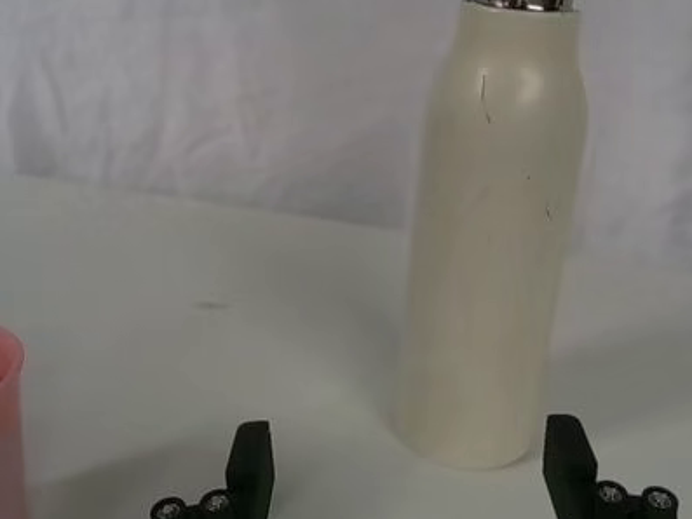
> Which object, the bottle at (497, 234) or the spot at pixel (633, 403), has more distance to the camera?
the spot at pixel (633, 403)
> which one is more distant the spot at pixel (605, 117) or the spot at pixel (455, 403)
the spot at pixel (605, 117)
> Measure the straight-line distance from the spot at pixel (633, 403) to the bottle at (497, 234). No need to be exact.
0.17 m
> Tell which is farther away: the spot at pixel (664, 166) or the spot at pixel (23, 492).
the spot at pixel (664, 166)
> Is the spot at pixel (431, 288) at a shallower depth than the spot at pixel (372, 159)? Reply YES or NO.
YES
